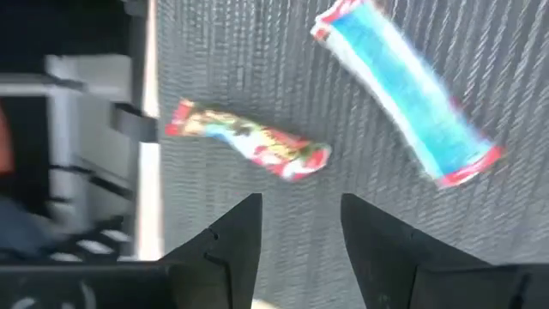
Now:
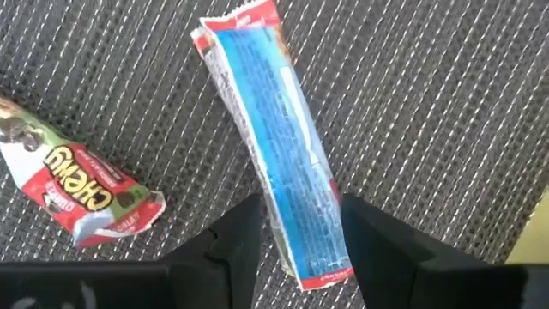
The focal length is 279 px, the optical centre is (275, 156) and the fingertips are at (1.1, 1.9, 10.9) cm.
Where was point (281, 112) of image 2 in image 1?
[394, 59]
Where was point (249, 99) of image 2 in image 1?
[367, 60]
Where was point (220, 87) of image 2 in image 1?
[342, 60]
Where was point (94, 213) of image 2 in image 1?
[291, 162]
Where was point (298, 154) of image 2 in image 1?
[413, 87]
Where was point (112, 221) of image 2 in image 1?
[302, 164]
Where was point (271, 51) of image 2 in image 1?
[372, 19]
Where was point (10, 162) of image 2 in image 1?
[239, 145]
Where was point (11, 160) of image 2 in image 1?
[239, 144]
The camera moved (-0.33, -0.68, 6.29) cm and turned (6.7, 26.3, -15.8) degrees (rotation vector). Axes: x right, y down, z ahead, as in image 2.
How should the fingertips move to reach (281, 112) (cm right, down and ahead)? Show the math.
Same point in image 1: (394, 59)
Lens distortion: small
Without the rotation = (394, 59) rotated by (-6.7, -26.3, 15.8) degrees = (274, 116)
Parallax in x = 274 − 281 = -7 px, too small to triangulate
Depth by eye ≈ 11.9 cm
Right of the camera = (x − centre x) × depth ÷ focal length = (281 − 275) × 11.9 ÷ 279 = 0.3 cm
Down from the camera = (y − centre y) × depth ÷ focal length = (112 − 156) × 11.9 ÷ 279 = -1.9 cm
From the fingertips = (right, down, depth) − fingertips = (0.3, -1.9, 11.9) − (1.1, 1.9, 10.9) = (-0.8, -3.8, 1.0) cm
If I closed now, would that point be between the fingertips? no
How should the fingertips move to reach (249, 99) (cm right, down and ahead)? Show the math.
Same point in image 1: (367, 60)
Lens distortion: small
Without the rotation = (367, 60) rotated by (-6.7, -26.3, 15.8) degrees = (253, 109)
Parallax in y = 109 − 99 = 10 px
Pixels from centre = 109 − 156 = -47 px
Depth = (focal length × move down − pixels from centre × move ahead) ÷ parallax = (279 × (-0.68) − (-47) × 6.29) ÷ 10 = (-189.72 − (-295.63)) ÷ 10 = 105.91 ÷ 10 = 10.6 cm
Right of the camera = (x − centre x) × depth ÷ focal length = (249 − 275) × 10.6 ÷ 279 = -1.0 cm
Down from the camera = (y − centre y) × depth ÷ focal length = (99 − 156) × 10.6 ÷ 279 = -2.2 cm
From the fingertips = (right, down, depth) − fingertips = (-1.0, -2.2, 10.6) − (1.1, 1.9, 10.9) = (-2.1, -4.1, -0.3) cm
If I closed now, would that point be between the fingertips? no
